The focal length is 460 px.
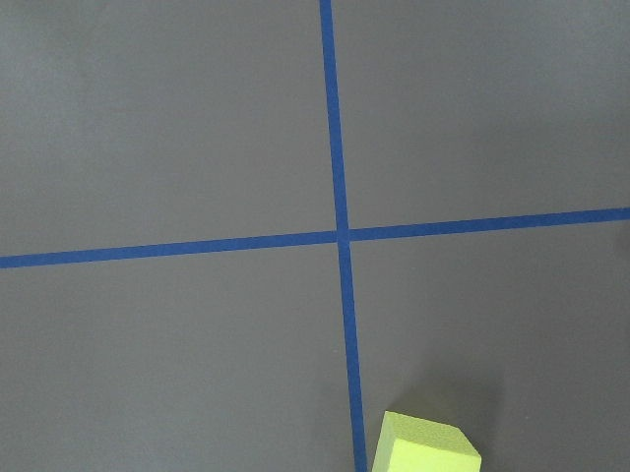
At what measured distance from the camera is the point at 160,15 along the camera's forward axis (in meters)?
0.414

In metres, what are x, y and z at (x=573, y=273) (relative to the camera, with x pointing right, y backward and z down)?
(0.216, -0.382, 0.030)

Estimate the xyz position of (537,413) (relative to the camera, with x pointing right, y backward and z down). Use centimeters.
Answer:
(18.4, -37.7, 14.5)

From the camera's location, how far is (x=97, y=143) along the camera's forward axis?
0.410 meters

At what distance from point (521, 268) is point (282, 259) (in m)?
0.202

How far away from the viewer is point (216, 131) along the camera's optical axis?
0.405m

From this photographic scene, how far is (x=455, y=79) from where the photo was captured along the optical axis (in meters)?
0.398

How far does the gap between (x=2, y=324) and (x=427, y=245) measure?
14.98 inches

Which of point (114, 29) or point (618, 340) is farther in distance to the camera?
point (114, 29)

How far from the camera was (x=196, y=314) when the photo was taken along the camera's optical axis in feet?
1.299

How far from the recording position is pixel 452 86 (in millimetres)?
397

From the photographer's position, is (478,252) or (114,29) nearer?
(478,252)

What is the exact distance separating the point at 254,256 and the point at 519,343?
235 millimetres

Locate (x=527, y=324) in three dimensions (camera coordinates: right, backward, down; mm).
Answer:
(177, -381, 73)

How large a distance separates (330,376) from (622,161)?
1.010 feet

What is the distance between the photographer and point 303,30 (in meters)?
0.406

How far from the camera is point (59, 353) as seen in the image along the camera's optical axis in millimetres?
400

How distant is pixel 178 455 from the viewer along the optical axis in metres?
0.390

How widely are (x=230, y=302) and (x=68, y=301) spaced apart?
145 mm

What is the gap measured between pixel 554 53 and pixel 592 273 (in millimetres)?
192
